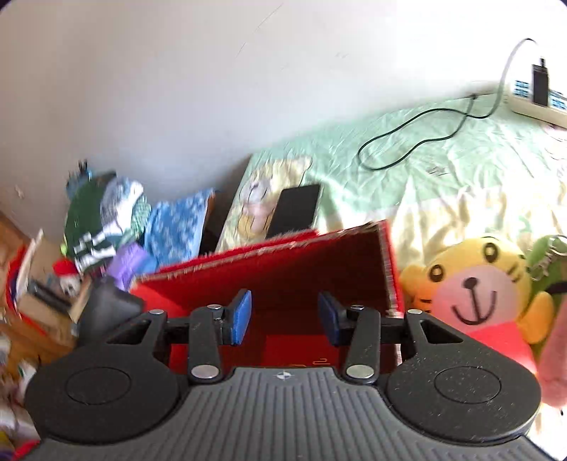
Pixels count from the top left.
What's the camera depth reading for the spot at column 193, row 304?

31.7 cm

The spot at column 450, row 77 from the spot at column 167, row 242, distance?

72.6 cm

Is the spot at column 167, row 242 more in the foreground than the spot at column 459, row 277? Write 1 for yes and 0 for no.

0

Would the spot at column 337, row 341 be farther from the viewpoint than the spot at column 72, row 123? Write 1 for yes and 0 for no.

0

